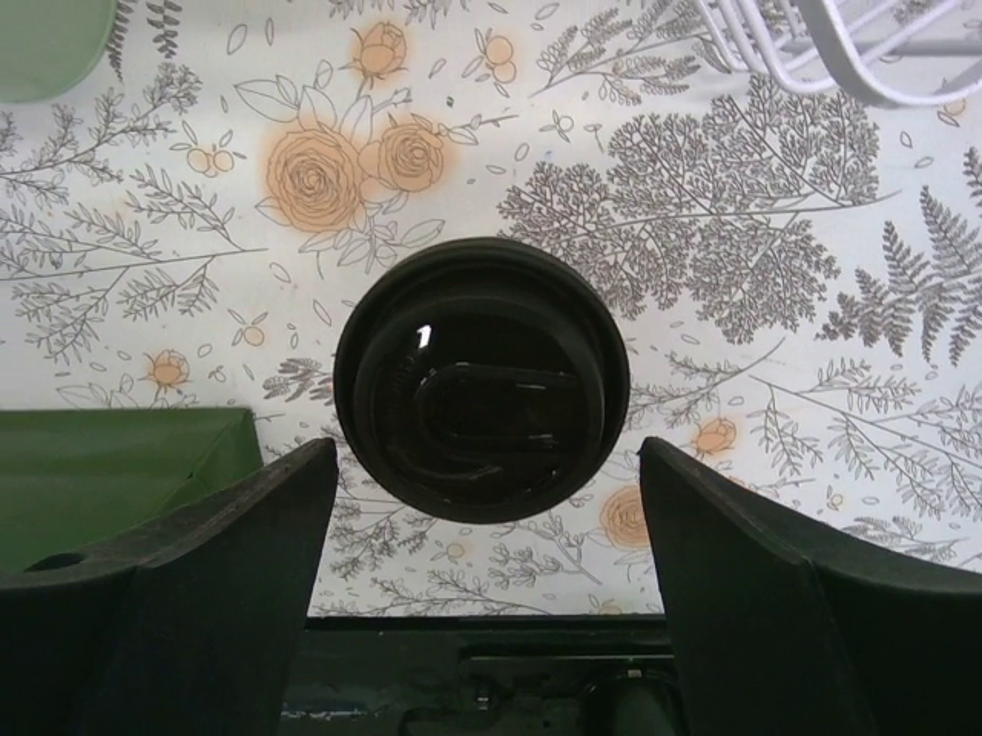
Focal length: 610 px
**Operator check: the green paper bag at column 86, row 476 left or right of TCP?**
left

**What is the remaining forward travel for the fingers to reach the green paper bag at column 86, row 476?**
3.9 cm

